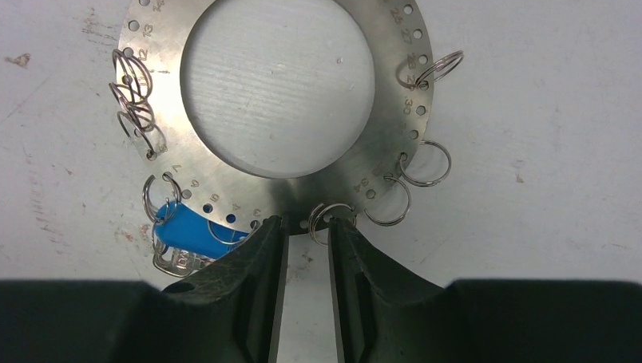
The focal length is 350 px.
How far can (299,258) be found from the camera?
0.562ft

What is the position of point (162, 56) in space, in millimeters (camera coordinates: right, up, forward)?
(-70, 56, 151)

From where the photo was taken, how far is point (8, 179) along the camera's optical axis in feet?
0.521

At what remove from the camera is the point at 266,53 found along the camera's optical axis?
15.6 cm

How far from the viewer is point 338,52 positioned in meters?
0.157

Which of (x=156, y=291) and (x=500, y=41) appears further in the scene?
(x=500, y=41)

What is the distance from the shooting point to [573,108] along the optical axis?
6.54 inches

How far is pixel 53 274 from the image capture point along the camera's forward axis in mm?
167

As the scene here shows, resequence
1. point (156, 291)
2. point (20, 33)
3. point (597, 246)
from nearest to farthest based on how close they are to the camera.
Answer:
point (156, 291) → point (20, 33) → point (597, 246)

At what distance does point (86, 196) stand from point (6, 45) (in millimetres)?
75

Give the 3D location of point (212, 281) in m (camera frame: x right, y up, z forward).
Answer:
(-0.024, -0.022, 0.077)

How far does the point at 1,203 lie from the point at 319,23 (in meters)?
0.172

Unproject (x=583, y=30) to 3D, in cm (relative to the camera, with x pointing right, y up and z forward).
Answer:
(12.2, 7.0, 16.1)

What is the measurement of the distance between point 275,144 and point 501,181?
0.112 metres

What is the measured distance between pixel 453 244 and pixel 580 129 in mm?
82

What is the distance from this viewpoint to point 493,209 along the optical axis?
17.2cm

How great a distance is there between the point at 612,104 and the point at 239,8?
0.595 ft

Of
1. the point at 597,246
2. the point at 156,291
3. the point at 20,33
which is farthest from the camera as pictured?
the point at 597,246

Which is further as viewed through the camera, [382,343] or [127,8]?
[127,8]

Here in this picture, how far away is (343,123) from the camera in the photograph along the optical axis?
0.162 m

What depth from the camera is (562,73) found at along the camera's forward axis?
0.163 m

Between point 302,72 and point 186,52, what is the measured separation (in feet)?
0.173

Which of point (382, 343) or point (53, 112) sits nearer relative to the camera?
point (382, 343)
